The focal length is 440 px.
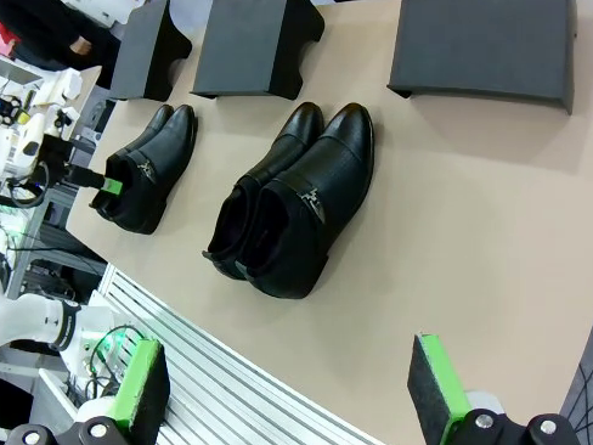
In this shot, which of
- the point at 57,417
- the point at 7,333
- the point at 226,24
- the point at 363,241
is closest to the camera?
the point at 363,241

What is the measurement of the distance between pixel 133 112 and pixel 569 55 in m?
0.988

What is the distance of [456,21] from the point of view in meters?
0.449

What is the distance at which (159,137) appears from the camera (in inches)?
32.28

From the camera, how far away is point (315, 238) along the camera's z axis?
52.1cm

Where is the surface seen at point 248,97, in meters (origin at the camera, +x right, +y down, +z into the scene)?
(-0.085, -0.225, 0.771)

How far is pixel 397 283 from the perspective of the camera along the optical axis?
49.0cm

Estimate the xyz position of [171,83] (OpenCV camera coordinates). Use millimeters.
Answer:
(-290, -328, 973)

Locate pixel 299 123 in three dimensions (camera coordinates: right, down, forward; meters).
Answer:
(0.005, -0.139, 0.607)

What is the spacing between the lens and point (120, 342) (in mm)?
1004

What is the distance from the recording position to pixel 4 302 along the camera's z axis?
81.7 cm

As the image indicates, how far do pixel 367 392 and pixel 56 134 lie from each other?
25.45 inches

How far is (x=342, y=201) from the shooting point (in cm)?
53.0

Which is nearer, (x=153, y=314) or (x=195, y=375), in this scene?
(x=195, y=375)

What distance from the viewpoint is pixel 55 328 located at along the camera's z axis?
0.926 m

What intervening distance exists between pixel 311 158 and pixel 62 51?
2173 millimetres

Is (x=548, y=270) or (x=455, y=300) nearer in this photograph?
(x=548, y=270)

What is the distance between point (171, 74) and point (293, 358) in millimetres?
741

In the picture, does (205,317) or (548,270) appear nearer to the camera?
(548,270)

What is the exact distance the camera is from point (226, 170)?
2.441 feet

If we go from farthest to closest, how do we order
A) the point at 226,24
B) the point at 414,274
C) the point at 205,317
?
the point at 226,24, the point at 205,317, the point at 414,274

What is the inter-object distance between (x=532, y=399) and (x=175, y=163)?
700 mm

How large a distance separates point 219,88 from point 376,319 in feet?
1.563
